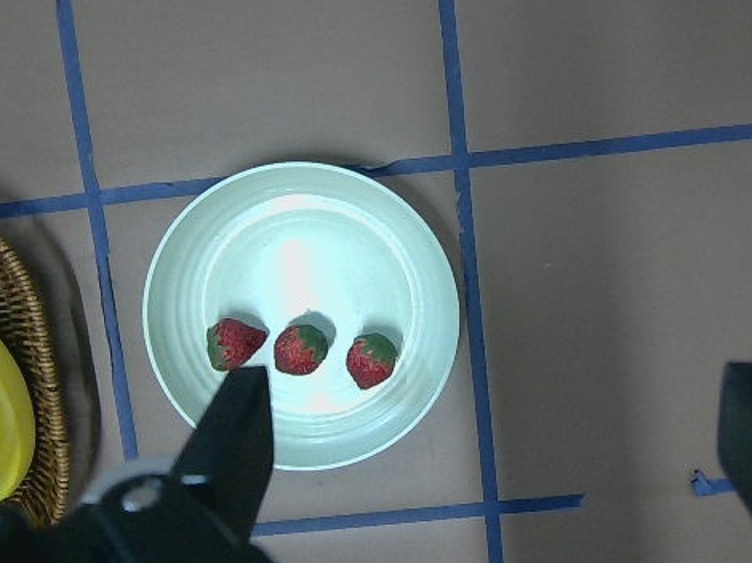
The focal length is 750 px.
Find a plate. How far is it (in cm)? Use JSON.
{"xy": [287, 243], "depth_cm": 47.9}
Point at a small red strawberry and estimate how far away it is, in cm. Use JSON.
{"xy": [372, 355], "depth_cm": 46.2}
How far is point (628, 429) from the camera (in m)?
0.503
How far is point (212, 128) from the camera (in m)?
0.476
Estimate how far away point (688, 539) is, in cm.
51.4
